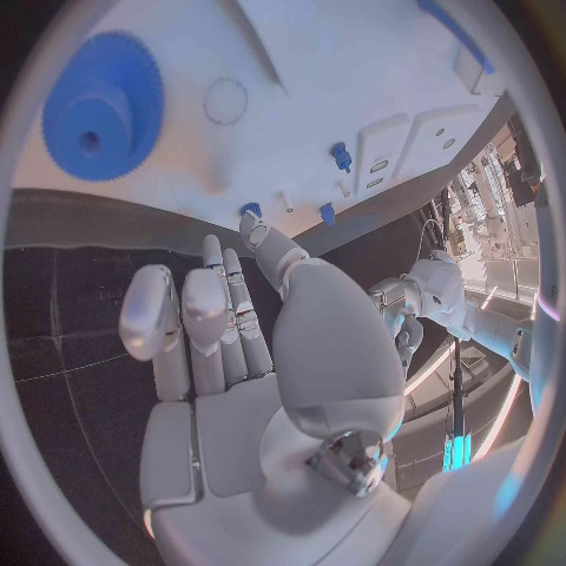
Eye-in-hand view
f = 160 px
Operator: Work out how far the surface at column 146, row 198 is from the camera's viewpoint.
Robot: 9 cm
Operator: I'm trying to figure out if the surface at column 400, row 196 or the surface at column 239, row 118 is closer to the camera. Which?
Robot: The surface at column 239, row 118
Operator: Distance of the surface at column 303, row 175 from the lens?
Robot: 15 cm
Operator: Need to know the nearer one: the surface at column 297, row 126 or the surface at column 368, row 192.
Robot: The surface at column 297, row 126
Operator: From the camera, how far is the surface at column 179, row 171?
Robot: 9 cm
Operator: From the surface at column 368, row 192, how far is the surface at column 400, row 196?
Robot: 16 cm
